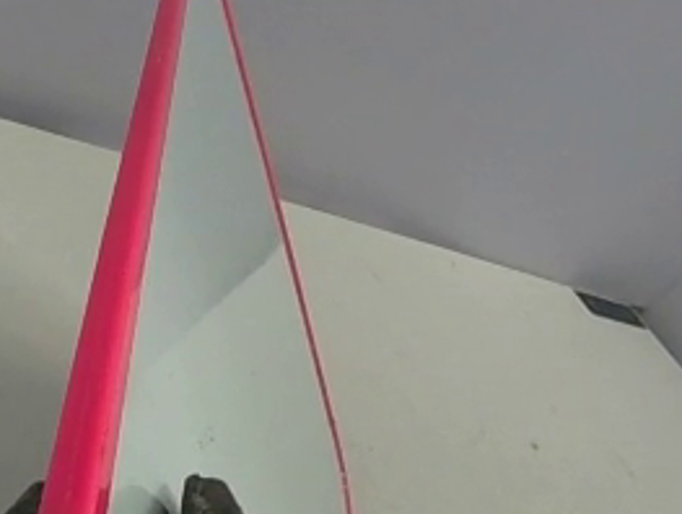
pixel (517,359) depth:
0.81 m
pixel (395,341) depth (from camera):
0.70 m
camera distance difference pixel (338,185) vs pixel (9,240):
0.29 m
real distance pixel (395,341) to pixel (151,465):
0.57 m
pixel (151,465)-to-pixel (631,86) depth gap:
0.74 m
pixel (608,208) range from camera:
0.98 m
